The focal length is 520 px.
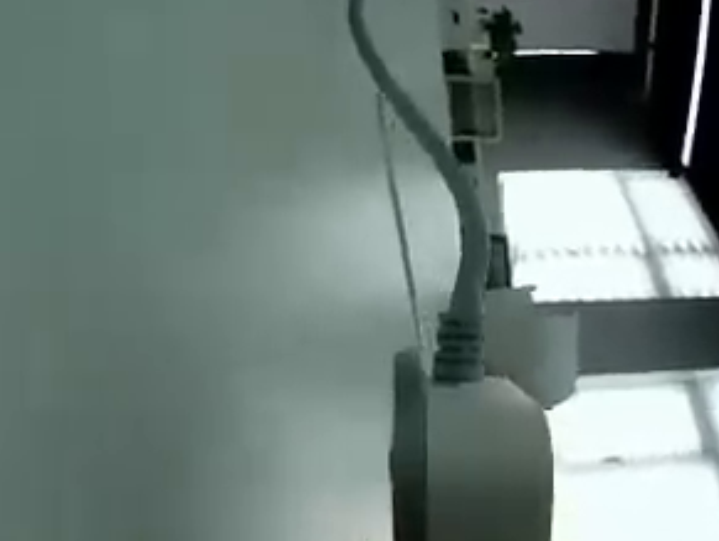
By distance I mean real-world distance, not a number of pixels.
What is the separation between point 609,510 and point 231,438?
8.653 ft

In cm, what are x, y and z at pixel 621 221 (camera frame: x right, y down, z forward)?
(205.5, -43.5, 375.3)

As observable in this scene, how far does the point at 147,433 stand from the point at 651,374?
313.1cm

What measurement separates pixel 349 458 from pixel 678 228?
4.218 metres

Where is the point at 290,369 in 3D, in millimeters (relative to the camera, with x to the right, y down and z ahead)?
(-24, 33, 173)

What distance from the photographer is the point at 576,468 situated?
2.366 m

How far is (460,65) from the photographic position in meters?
2.984

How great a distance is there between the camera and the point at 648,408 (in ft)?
8.242

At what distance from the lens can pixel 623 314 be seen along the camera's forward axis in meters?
3.000

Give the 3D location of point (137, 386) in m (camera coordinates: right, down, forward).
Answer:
(-0.044, 0.021, 0.094)

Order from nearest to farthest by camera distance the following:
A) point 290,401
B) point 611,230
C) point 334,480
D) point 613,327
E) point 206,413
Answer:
point 206,413 < point 290,401 < point 334,480 < point 613,327 < point 611,230

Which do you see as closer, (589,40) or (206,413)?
(206,413)

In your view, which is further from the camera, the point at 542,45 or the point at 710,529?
the point at 542,45

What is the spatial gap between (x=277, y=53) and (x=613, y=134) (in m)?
5.414

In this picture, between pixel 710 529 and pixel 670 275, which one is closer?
pixel 710 529

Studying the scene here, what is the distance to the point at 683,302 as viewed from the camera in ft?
9.752

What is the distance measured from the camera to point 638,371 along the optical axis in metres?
2.680

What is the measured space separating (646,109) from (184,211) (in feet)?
19.560

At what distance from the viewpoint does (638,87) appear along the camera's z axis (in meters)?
5.089

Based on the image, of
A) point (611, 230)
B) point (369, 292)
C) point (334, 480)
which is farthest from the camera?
point (611, 230)

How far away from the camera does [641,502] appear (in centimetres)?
213.5

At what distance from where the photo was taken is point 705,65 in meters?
3.115

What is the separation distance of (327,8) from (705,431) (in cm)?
299.3
